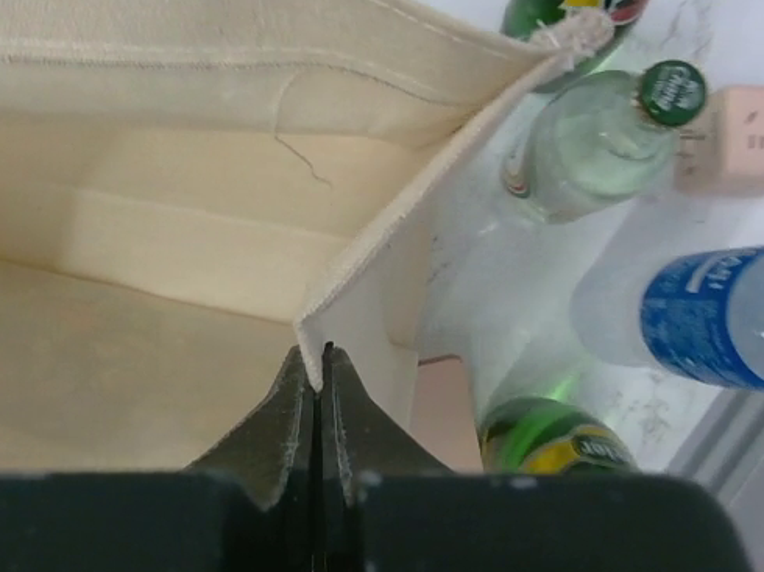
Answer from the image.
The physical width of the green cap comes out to 26 mm.
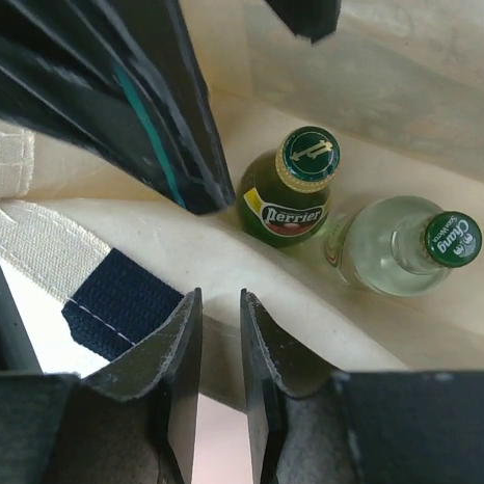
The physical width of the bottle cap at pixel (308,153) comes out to 25 mm.
